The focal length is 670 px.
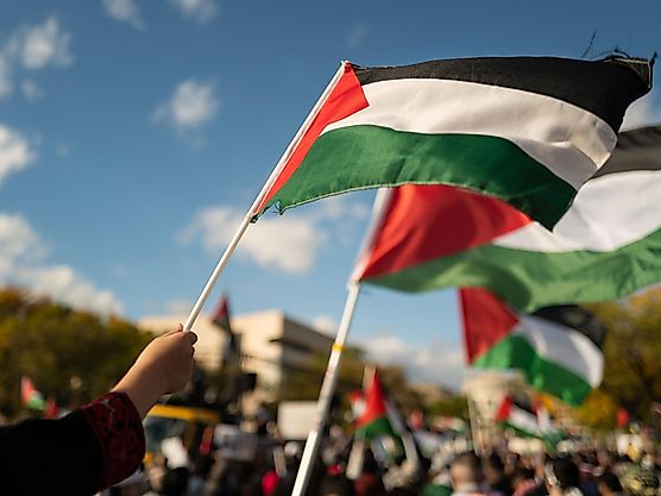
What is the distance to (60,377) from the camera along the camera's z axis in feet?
155

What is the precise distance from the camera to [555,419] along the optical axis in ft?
190

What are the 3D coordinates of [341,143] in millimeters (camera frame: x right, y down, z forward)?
(62, -571, 3652)

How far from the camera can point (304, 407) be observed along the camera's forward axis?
2579 centimetres

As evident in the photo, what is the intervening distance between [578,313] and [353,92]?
832cm

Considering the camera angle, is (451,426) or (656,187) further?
(451,426)

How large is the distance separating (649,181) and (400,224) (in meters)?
2.33

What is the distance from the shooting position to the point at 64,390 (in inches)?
1873

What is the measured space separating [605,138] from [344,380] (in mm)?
75368

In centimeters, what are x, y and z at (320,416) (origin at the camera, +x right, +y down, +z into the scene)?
(-6, 109, 434)

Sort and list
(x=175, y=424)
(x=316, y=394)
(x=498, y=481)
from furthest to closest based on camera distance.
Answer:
(x=316, y=394) → (x=175, y=424) → (x=498, y=481)

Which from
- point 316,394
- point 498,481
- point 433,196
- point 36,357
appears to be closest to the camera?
point 433,196

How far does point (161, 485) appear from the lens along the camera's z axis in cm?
723

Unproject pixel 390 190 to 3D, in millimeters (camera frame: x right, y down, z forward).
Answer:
(615, -584, 6841)

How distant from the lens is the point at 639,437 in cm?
2086

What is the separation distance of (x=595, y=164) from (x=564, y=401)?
7.91 metres

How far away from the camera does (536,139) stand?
3569mm

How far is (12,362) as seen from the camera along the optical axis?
4664 centimetres

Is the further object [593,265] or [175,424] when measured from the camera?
[175,424]

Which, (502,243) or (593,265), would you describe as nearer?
(593,265)

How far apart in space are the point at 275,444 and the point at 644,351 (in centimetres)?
3592

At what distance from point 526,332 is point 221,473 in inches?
195
